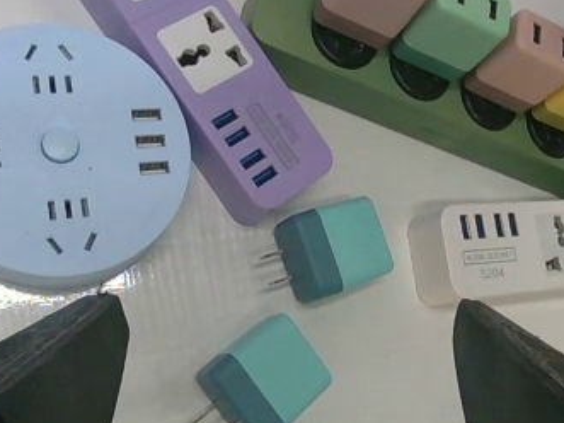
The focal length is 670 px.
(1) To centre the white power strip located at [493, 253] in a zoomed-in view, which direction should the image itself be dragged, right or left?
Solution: left
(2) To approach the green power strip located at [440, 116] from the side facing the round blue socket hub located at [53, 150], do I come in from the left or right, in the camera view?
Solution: left
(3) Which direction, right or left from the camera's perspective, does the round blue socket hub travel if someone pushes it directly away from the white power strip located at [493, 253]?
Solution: left
